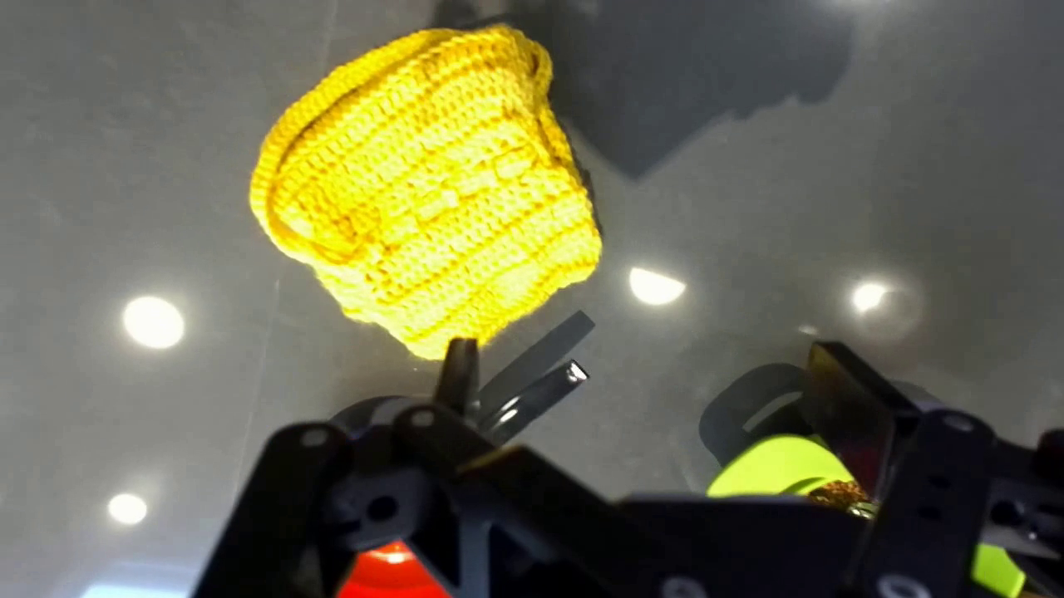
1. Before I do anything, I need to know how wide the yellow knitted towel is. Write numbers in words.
Six inches
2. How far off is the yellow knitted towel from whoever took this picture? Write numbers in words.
Thirteen inches
